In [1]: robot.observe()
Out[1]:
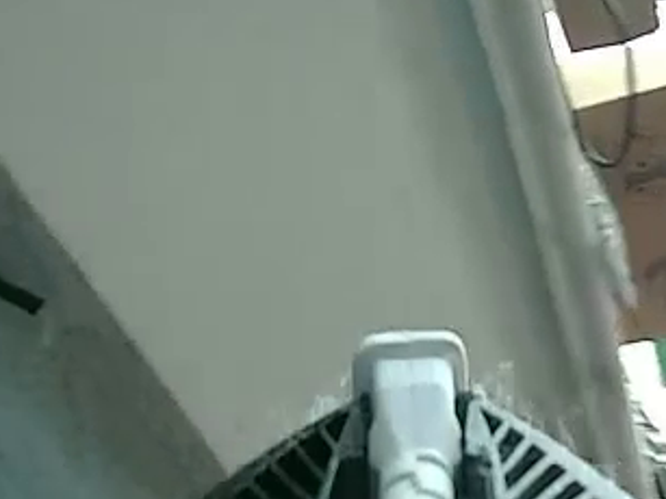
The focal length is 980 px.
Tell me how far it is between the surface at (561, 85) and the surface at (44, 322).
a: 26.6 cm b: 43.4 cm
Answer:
a
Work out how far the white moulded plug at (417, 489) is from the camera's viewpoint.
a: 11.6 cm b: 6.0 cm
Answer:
a
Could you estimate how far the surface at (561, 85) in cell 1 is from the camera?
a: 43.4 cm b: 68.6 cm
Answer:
a
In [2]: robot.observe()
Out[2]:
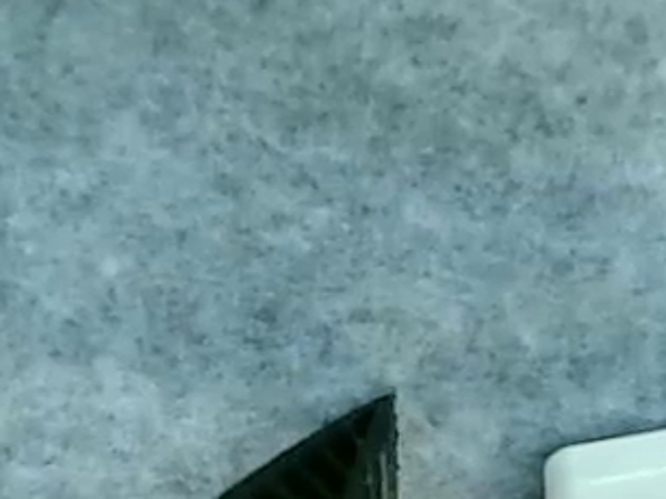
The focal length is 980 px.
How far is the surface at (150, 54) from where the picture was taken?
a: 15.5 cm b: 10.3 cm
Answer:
b
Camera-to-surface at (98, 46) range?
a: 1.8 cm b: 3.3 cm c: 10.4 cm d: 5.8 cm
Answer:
c
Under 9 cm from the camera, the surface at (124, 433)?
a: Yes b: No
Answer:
b
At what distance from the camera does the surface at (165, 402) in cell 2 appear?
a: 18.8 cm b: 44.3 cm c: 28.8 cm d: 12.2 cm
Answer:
d
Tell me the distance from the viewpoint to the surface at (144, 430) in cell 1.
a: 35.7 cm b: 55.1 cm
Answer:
b
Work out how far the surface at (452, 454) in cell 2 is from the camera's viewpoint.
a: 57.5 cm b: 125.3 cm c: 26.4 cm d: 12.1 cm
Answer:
d
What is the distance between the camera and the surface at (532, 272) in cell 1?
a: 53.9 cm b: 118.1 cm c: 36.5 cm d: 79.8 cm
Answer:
a
